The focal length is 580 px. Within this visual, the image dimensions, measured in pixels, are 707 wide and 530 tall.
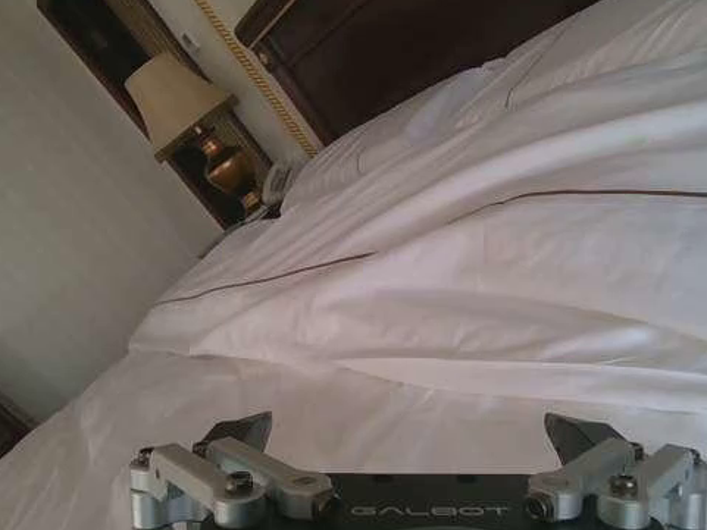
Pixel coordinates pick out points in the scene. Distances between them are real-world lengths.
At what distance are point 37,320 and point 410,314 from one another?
3334mm

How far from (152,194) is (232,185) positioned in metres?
1.314

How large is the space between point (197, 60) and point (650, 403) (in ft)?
8.666

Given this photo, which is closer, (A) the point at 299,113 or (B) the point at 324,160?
(B) the point at 324,160

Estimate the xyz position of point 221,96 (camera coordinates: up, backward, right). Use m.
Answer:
(0.701, -2.456, -0.548)

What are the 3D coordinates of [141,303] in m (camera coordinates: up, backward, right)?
(-0.239, -3.599, -1.300)

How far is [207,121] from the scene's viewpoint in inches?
97.93

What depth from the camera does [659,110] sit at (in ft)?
1.544

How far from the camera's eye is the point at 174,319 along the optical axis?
129.9 cm

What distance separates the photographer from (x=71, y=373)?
3.373m

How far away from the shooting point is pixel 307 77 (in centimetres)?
208.4

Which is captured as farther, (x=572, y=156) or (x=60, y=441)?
(x=60, y=441)

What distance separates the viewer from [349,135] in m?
1.926

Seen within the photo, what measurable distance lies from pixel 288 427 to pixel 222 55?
2150 mm

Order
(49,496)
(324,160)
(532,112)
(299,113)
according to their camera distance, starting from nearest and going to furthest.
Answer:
(532,112) < (49,496) < (324,160) < (299,113)

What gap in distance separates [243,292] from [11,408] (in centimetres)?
261.7

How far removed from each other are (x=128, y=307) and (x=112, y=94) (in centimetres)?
128.2

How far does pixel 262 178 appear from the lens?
2649mm

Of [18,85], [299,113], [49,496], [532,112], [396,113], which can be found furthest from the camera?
[18,85]

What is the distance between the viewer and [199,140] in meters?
2.562

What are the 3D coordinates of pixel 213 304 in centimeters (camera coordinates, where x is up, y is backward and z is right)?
(-7.2, -104.2, -24.9)

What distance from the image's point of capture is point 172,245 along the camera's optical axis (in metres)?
3.718

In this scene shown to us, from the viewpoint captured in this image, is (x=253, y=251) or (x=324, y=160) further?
(x=324, y=160)
